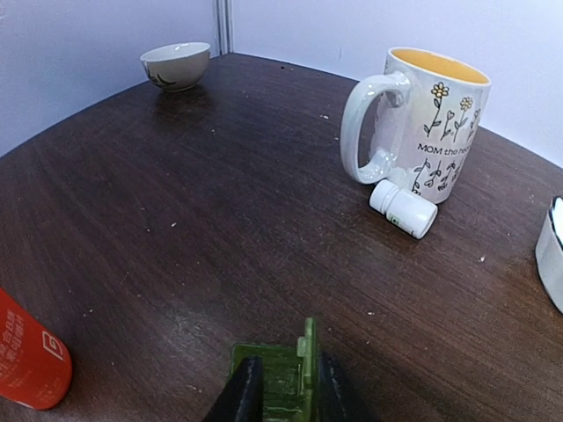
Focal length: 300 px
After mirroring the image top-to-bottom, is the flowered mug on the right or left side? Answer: right
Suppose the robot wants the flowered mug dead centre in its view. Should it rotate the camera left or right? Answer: right
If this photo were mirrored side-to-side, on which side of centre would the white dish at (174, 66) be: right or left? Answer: right
